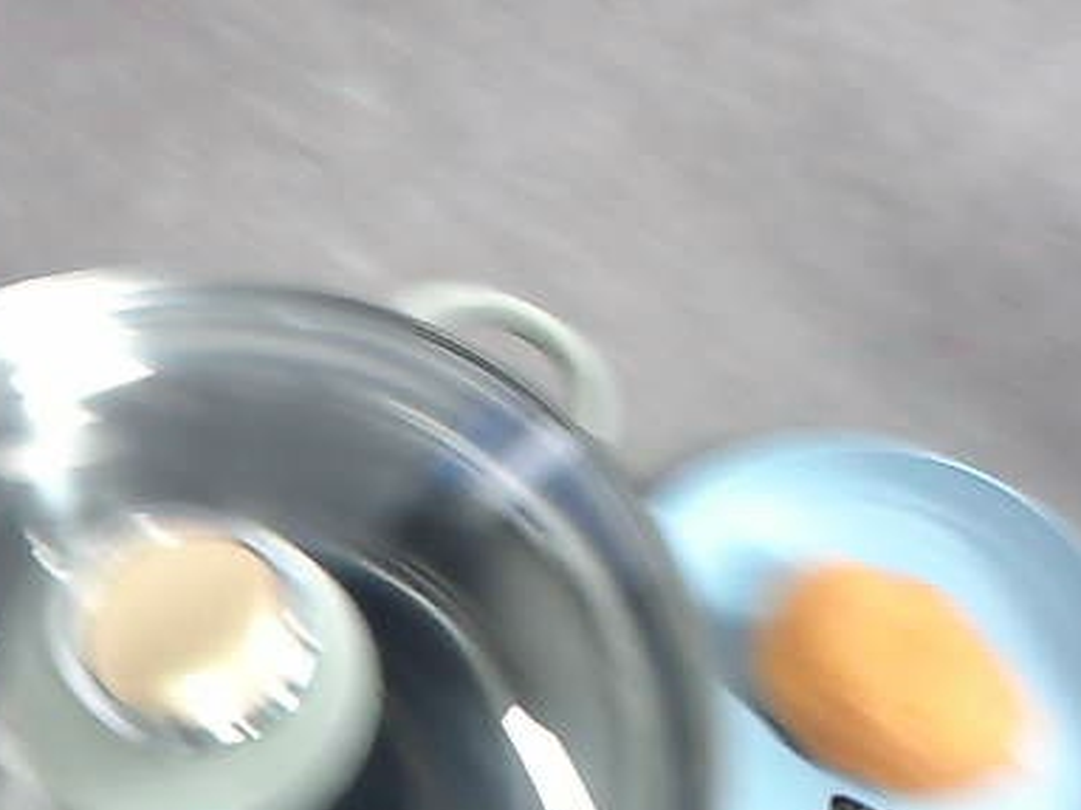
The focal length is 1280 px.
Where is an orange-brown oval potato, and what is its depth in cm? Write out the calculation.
Position in the image: (879, 675)
Edge pixels: (847, 771), (937, 592)
Apparent size = √((937 − 847)² + (771 − 592)²) = 200 px
Physical size ≈ 6.6 cm
Distance = focal length × physical size ÷ apparent size = 1280 × 6.6 ÷ 200 = 42.2 cm
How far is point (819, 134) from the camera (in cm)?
55.8
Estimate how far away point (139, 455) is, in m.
0.338
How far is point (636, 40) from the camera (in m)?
0.569
